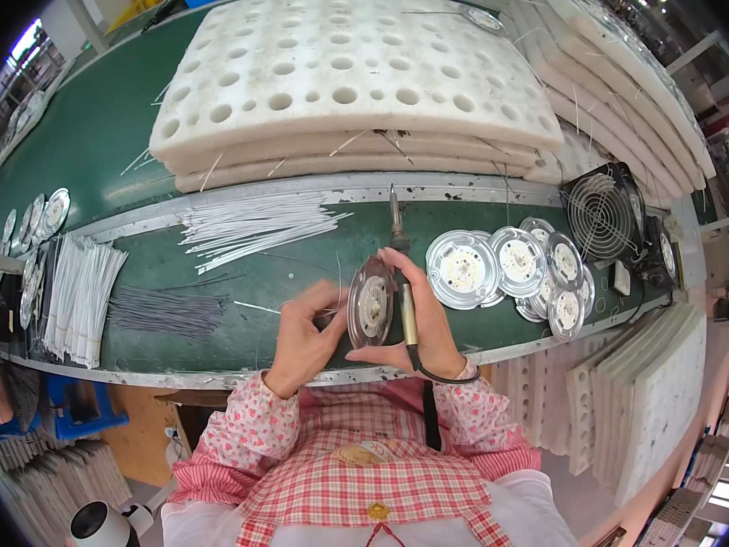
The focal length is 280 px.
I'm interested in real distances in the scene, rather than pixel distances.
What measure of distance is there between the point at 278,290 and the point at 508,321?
12.93 inches

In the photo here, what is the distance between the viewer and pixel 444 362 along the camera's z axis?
0.276 m

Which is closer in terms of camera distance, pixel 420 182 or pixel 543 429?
pixel 420 182

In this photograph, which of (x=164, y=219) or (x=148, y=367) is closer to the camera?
(x=148, y=367)

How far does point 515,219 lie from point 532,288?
0.113 meters

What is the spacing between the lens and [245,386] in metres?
0.277

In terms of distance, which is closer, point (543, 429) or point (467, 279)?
point (467, 279)

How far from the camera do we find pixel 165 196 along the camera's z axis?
1.135 feet

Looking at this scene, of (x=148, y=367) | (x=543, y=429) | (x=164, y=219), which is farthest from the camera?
(x=543, y=429)

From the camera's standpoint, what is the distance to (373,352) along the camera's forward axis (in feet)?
0.861

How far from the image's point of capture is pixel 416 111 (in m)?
0.264

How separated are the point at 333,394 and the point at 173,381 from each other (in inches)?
10.07

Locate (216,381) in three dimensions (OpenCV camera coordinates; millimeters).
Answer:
(-197, 139, 313)

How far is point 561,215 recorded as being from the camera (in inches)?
16.43

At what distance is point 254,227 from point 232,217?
0.036 m

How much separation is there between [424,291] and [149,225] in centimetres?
40.6

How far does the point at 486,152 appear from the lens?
1.154 ft

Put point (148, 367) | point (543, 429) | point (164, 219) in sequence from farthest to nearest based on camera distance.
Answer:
point (543, 429) → point (164, 219) → point (148, 367)

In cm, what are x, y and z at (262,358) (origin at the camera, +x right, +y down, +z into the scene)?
(-13.0, 10.6, 32.7)

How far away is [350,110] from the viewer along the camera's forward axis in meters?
0.255

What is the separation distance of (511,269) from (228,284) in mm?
393

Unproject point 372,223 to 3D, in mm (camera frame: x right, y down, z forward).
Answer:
(11, -66, 370)

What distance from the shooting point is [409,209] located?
380 mm
